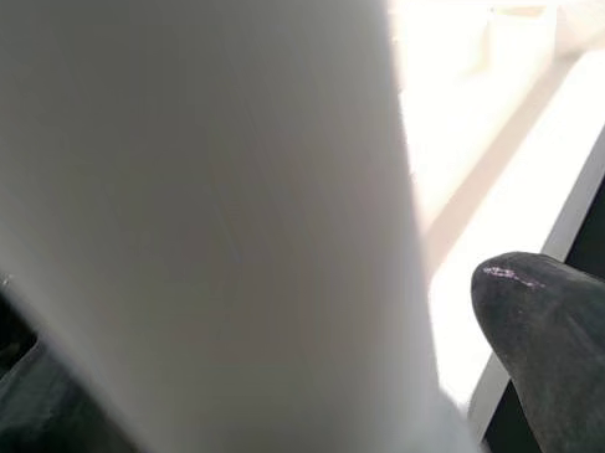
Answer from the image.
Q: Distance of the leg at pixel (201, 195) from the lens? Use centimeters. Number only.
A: 5.1
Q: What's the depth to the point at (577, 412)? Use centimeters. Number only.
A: 6.6
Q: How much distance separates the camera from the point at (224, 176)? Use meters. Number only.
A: 0.050
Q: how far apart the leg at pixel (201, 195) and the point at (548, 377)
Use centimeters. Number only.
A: 5.5
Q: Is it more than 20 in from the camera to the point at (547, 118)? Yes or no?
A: No
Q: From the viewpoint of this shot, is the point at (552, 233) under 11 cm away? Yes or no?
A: No
